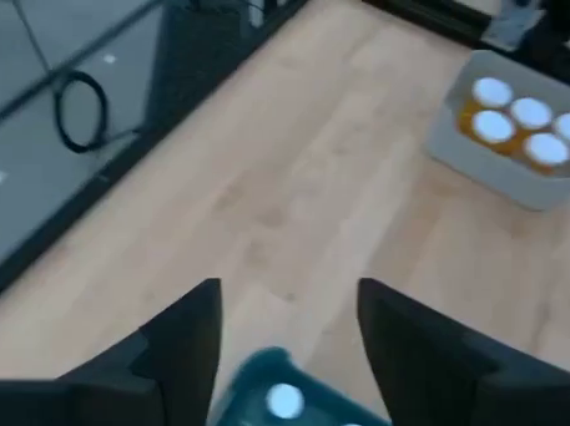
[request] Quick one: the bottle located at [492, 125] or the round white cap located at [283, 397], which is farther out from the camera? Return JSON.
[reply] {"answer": "bottle"}
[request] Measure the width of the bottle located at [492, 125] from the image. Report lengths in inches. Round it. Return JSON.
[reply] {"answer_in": 2}
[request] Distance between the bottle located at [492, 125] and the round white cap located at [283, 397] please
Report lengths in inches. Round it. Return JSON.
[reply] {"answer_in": 16}
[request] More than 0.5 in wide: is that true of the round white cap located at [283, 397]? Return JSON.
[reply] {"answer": true}
